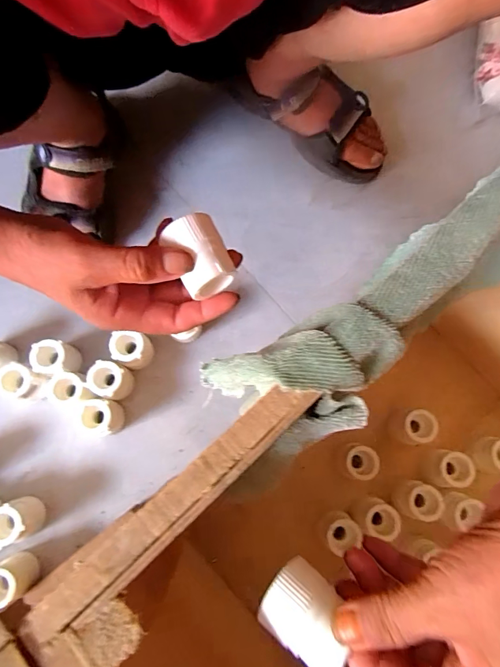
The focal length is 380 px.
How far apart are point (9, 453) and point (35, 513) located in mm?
74

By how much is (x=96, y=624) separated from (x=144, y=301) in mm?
176

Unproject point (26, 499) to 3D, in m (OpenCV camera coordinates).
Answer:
(-0.241, 0.179, 0.405)

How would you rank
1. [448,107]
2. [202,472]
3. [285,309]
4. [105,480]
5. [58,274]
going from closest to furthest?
[202,472] < [58,274] < [105,480] < [285,309] < [448,107]

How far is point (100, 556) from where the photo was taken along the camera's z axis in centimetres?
16.9

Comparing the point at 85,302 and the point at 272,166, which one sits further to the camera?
the point at 272,166

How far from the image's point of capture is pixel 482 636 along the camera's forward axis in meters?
0.139

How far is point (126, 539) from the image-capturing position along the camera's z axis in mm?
172

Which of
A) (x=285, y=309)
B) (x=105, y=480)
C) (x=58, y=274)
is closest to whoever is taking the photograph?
(x=58, y=274)

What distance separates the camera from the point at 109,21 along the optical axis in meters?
0.195

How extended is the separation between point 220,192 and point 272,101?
12.3 centimetres

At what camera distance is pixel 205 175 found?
51.5 centimetres

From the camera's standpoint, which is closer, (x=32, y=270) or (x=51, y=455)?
(x=32, y=270)

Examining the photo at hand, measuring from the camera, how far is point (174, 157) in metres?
0.515

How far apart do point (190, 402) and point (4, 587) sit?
0.827 feet

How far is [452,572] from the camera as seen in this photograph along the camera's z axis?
5.83 inches

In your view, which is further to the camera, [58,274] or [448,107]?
[448,107]

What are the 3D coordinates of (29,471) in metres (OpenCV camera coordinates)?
(-0.246, 0.153, 0.419)

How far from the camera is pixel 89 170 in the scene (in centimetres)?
42.4

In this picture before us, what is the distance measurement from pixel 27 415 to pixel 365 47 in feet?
1.547

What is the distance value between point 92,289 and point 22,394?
24.4 cm

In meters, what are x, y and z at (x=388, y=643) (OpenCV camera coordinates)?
(0.060, 0.135, 0.166)

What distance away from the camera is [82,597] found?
0.165 meters
